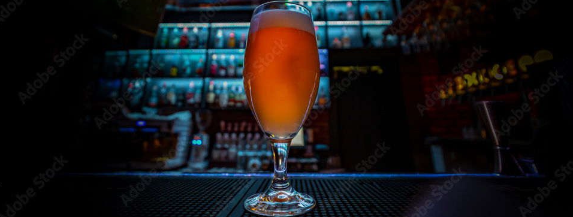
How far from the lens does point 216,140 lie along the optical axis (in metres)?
2.96

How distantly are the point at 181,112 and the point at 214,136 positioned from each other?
537 mm

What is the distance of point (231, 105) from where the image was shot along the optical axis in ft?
10.1

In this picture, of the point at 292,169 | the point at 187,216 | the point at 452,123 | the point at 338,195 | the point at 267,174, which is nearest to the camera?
the point at 187,216

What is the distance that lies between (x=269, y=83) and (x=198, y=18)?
11.9 ft

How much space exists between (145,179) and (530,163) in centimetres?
103

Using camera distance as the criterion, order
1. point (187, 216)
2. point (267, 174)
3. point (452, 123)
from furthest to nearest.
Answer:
point (452, 123) → point (267, 174) → point (187, 216)

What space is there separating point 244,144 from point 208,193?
8.13 ft

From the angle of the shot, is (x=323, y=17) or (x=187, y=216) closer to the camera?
(x=187, y=216)

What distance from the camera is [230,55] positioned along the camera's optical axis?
340 cm

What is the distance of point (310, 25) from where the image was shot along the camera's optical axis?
1.64 ft

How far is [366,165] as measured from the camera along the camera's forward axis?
116 inches

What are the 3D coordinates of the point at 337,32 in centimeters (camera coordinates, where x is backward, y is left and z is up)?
(-360, -81, 122)

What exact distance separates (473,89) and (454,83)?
30 cm

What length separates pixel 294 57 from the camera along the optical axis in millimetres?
438

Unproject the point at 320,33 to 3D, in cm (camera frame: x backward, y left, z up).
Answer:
(-345, -52, 115)

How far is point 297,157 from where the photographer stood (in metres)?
2.83

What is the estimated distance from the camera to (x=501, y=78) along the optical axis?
258cm

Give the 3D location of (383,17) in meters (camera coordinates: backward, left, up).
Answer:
(-3.52, -1.51, 1.43)

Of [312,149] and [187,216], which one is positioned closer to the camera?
[187,216]

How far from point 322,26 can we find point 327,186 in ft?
10.9

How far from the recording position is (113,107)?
279 centimetres

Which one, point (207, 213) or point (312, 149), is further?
point (312, 149)
